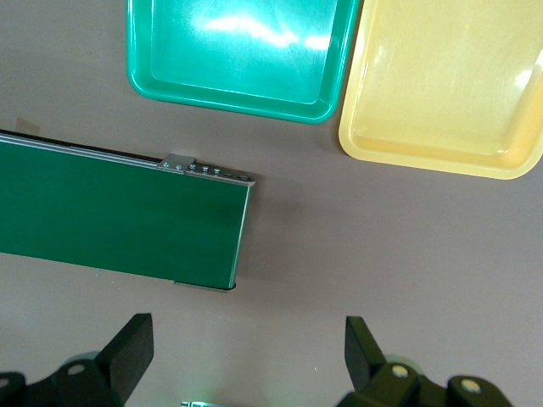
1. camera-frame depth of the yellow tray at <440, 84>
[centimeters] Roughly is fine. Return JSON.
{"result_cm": 41}
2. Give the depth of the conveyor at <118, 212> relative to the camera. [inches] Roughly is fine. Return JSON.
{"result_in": 16}
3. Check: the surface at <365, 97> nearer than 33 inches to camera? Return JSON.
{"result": true}
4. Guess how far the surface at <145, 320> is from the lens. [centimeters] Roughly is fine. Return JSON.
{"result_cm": 14}
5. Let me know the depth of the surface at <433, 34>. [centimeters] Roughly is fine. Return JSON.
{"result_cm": 38}
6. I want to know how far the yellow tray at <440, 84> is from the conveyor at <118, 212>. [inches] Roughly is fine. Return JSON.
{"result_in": 17}
